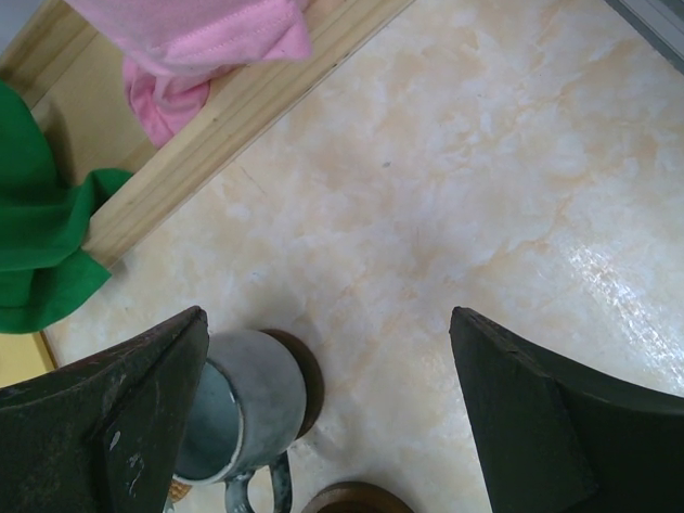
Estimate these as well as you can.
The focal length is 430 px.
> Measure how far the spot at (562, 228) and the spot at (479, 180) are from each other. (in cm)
6.1 centimeters
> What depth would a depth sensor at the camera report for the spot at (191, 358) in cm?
13.1 centimeters
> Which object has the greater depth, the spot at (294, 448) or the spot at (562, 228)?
The spot at (294, 448)
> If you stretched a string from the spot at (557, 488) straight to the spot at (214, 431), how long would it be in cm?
28.4 centimeters
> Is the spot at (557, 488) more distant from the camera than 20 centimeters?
No
